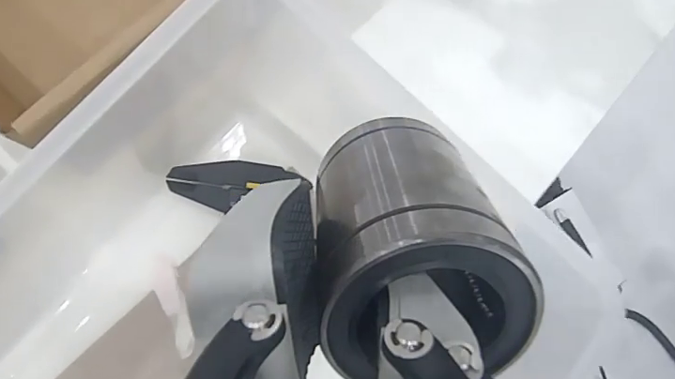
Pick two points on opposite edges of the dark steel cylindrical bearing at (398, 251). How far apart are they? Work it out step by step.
True size ≈ 5.1 cm
Endpoints: (314, 263), (513, 235)
Apparent size = √((513 − 314)² + (263 − 235)²) = 201 px
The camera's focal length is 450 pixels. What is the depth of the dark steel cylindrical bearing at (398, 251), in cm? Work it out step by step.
Distance = focal length × true size ÷ apparent size = 450 × 5.1 ÷ 201 = 11.4 cm
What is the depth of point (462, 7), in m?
0.28
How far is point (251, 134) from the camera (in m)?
0.25
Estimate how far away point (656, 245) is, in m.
1.03
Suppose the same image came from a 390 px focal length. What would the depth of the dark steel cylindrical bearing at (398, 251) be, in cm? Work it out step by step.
Distance = focal length × true size ÷ apparent size = 390 × 5.1 ÷ 201 = 9.9 cm
